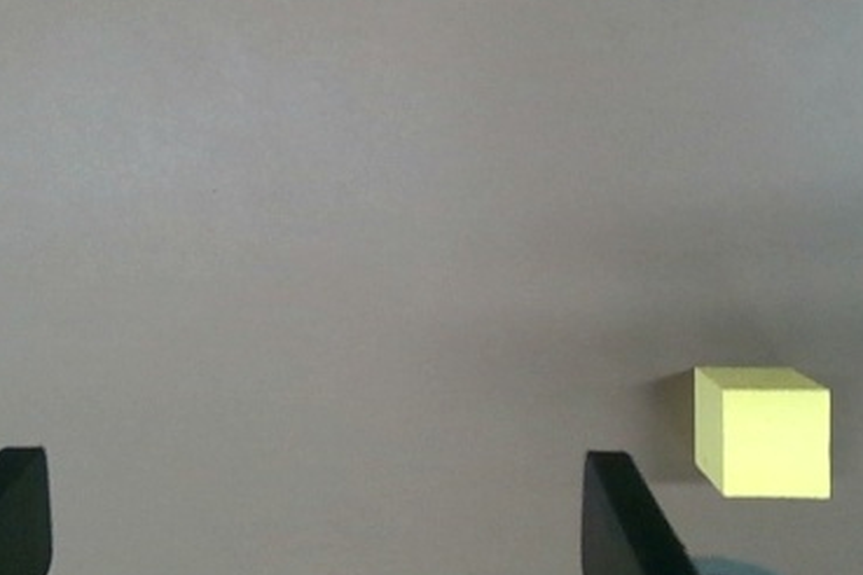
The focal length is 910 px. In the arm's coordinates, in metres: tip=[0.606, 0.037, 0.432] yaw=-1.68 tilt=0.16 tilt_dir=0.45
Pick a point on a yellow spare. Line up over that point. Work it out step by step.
Yellow spare: pixel (761, 435)
Where the gripper would land: (415, 285)
Error right in the picture ≈ 0.199 m
Error up in the picture ≈ -0.085 m
Picture right, in the arm's axes = (cos(yaw), sin(yaw)) = (cos(-1.68), sin(-1.68)) = (-0.109, -0.994)
Picture up, in the arm's axes = (-sin(yaw), cos(yaw)) = (0.994, -0.109)
Move = error right × picture right + error up × picture up = 0.199 × (-0.109, -0.994) + (-0.085) × (0.994, -0.109) = (-0.106, -0.189) m
Goal = tip + move = (0.606, 0.037) + (-0.106, -0.189) = (0.500, -0.152) m
Length of the move = √((-0.106)² + (-0.189)²) = 0.217 m
Lined up before the move (within 0.02 m)? 0.217 ≥ 0.02, so no
